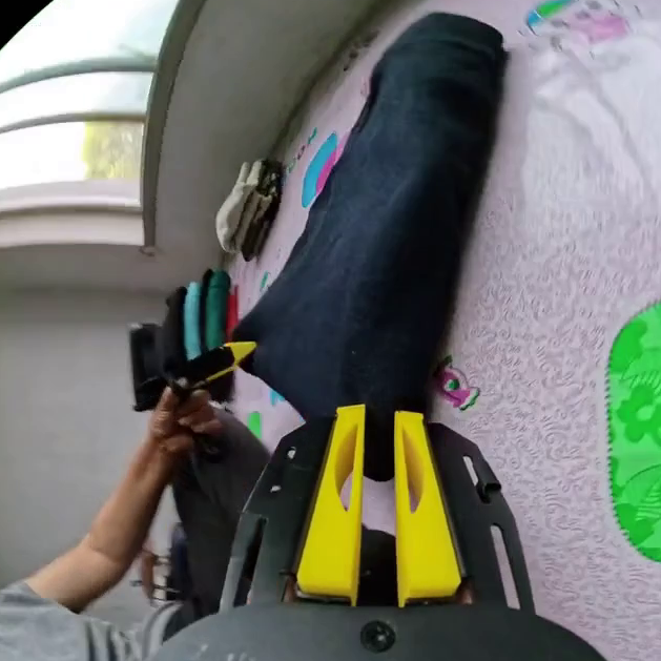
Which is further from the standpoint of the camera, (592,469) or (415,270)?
(415,270)

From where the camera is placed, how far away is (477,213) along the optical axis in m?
0.218

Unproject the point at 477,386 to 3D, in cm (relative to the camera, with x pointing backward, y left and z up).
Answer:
(-19.0, -10.5, -3.6)

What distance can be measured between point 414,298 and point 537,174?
13.5cm

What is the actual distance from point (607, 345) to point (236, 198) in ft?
2.866

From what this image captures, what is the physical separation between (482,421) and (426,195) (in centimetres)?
17.0

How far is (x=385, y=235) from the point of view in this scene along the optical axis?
21.3 centimetres

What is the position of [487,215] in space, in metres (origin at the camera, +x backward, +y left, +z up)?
(-0.208, -0.118, 0.097)

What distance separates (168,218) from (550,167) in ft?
5.355

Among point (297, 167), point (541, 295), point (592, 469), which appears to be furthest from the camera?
point (297, 167)

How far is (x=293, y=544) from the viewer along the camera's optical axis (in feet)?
0.191

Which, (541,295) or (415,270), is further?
(415,270)

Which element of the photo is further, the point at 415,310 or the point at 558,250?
the point at 415,310

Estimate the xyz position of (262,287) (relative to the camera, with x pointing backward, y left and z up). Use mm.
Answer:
(-812, 186, 121)

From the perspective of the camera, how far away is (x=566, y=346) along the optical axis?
13.8cm

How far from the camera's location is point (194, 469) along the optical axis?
1.493 ft

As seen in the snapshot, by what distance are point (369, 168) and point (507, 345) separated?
0.226m

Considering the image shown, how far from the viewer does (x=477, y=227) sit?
0.216 meters

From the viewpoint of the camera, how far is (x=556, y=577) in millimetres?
98

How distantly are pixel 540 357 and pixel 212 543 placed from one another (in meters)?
0.547

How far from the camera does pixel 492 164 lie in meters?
0.210

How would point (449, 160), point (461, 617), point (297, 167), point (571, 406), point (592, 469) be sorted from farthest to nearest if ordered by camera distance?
point (297, 167), point (449, 160), point (571, 406), point (592, 469), point (461, 617)

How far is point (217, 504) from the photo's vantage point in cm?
42.0
